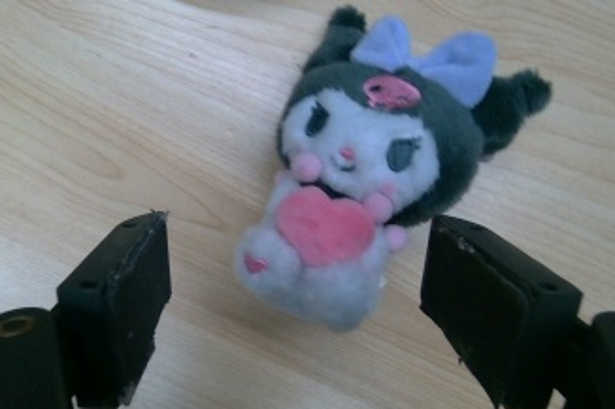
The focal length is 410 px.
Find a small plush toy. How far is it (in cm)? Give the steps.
Position in the image: (395, 119)
Endpoints: (248, 286), (460, 34)
Apparent size = √((460 − 248)² + (286 − 34)²) = 329 px
Physical size ≈ 11.3 cm
Depth = focal length × physical size ÷ apparent size = 410 × 11.3 ÷ 329 = 14.1 cm
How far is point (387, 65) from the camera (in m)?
0.14
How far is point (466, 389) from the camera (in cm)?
17.7
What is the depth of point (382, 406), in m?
0.17
